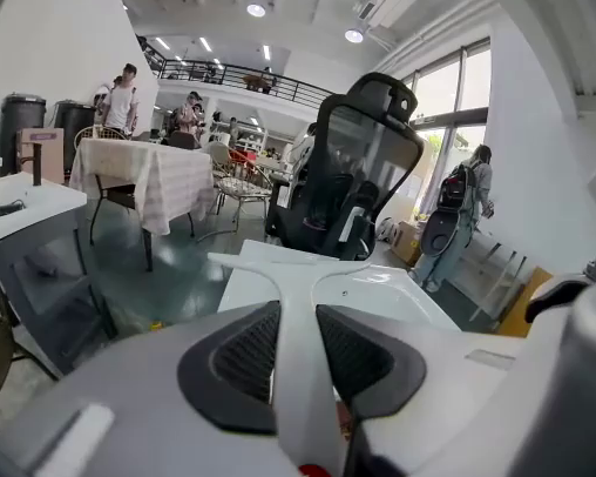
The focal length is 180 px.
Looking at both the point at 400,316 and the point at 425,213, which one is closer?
the point at 400,316

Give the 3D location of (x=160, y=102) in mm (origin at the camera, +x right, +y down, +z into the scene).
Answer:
(-5205, -4935, 4461)

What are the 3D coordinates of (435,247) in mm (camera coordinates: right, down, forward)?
(1170, 98, 1296)

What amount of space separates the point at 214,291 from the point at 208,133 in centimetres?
623.6

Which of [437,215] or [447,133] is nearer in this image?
[437,215]

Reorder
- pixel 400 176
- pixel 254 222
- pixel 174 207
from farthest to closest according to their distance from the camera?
pixel 254 222
pixel 174 207
pixel 400 176

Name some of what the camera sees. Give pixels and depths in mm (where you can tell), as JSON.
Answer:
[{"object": "white handle", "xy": [296, 391]}, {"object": "sink", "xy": [380, 290], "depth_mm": 511}]

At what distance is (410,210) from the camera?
2984mm

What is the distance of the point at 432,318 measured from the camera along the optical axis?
0.423m

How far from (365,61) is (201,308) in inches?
312.07

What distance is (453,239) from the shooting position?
1276 mm

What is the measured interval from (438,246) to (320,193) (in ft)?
4.135

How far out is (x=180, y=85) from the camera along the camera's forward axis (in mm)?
4079

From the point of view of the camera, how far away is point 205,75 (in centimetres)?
427.2

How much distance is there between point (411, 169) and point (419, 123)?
13.715ft

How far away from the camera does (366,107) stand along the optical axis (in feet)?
1.648

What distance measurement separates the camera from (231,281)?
374mm

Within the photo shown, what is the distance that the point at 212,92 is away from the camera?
14.529 feet
